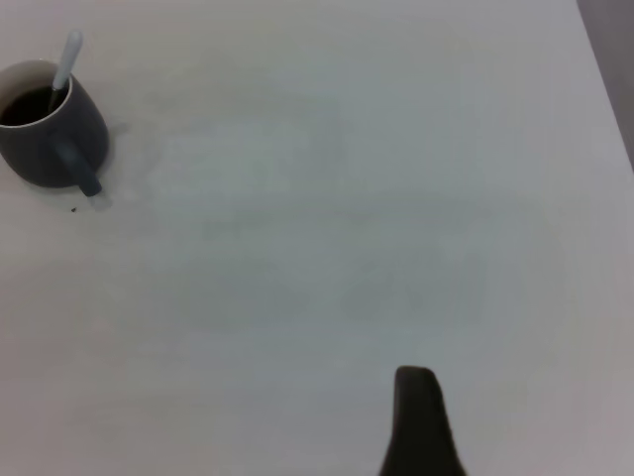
From where the picture was taken, the surface at <469, 325> is about 498 millimeters away.
From the lens, the surface at <98, 313> is about 509 millimeters away.
The estimated depth of the surface at <632, 129> from the camera is 660 millimeters.
In the comparison between the surface at <342, 390> and the surface at <217, 192>, the closer to the camera is the surface at <342, 390>.
Ranking the surface at <362, 352> and the surface at <169, 159> by depth, the farther comes out as the surface at <169, 159>.
